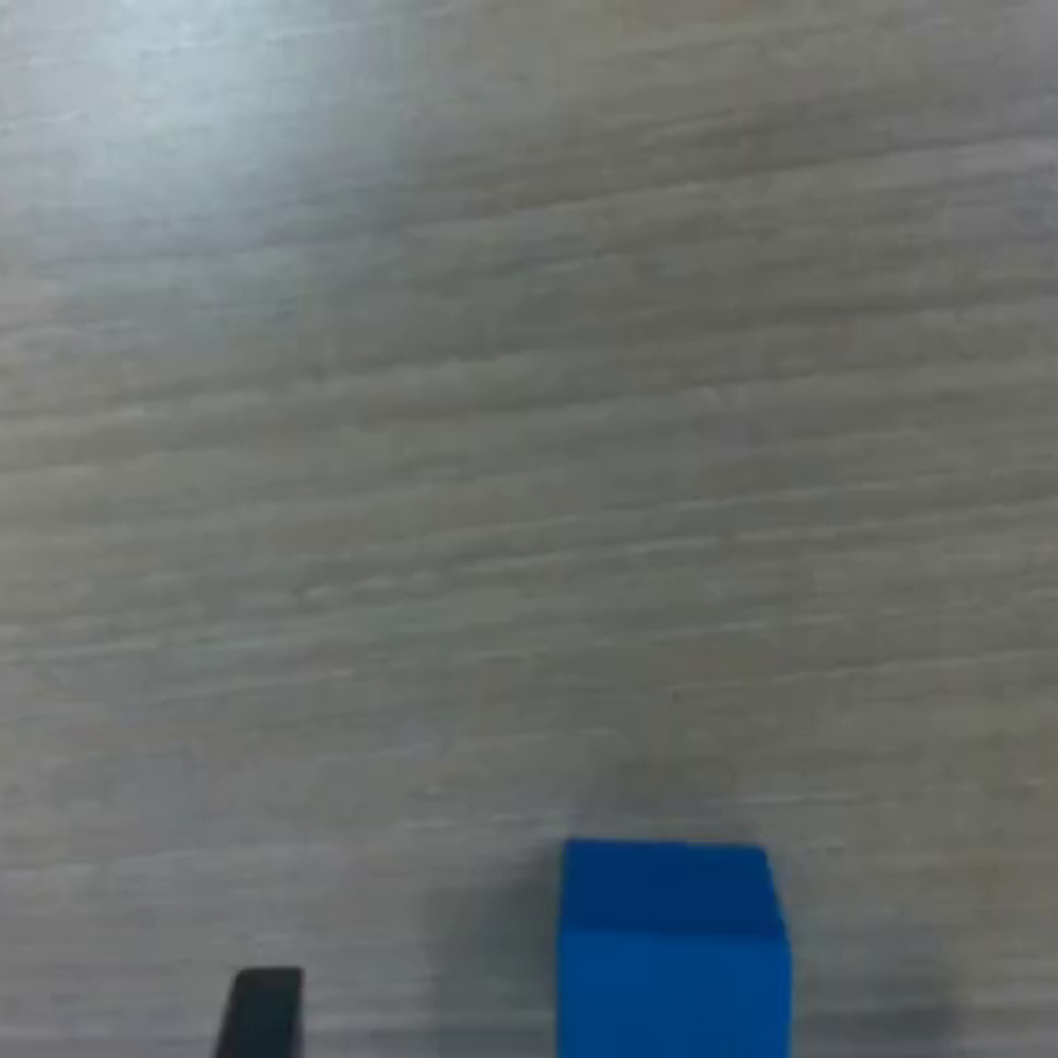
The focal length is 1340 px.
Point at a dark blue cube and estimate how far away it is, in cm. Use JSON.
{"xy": [673, 937], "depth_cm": 14.8}
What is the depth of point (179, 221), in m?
0.168
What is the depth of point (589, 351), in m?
0.164
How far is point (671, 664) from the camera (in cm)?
16.9
